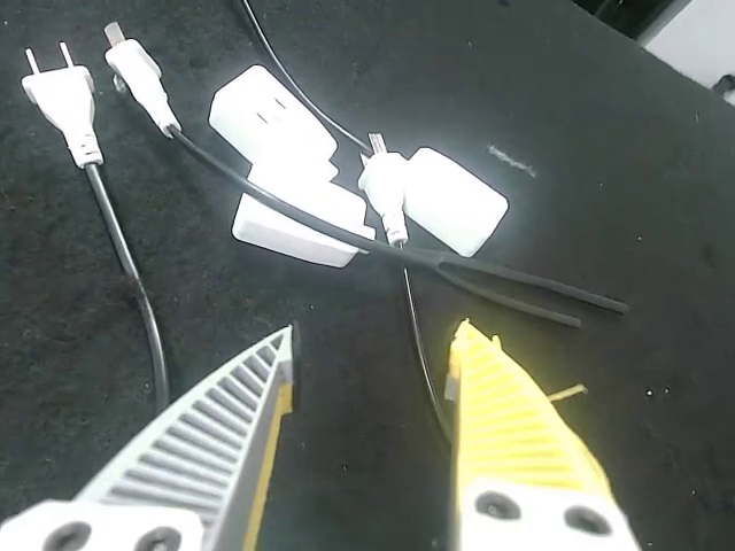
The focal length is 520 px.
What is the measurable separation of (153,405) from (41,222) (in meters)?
0.078

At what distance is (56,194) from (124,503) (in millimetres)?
151

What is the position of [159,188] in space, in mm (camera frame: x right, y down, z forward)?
(-77, -31, 206)

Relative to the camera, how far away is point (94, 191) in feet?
0.641

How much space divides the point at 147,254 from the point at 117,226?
0.014 m

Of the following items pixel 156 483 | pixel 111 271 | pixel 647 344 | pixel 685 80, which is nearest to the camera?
pixel 156 483

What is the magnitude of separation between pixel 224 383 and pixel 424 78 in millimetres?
220

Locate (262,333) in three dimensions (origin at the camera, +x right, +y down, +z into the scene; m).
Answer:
(-0.034, 0.024, 0.194)

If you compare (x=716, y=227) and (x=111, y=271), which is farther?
(x=716, y=227)

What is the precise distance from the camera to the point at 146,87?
0.675ft

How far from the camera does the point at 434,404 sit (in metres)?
0.202

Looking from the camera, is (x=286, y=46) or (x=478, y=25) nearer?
(x=286, y=46)

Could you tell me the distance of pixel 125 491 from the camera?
0.262ft

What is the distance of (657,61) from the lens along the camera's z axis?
1.176 feet

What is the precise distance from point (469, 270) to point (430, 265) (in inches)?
0.93

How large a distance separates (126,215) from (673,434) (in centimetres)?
24.8

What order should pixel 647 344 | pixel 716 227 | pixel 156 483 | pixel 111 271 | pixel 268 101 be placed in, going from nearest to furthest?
pixel 156 483, pixel 111 271, pixel 268 101, pixel 647 344, pixel 716 227

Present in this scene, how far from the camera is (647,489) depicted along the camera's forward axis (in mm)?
216

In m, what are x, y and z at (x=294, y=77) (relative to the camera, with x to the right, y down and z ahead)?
(-0.028, -0.090, 0.249)

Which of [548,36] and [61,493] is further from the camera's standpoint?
[548,36]

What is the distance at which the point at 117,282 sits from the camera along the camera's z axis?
186 millimetres

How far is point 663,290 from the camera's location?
26.7 centimetres

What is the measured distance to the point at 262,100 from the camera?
0.210 metres
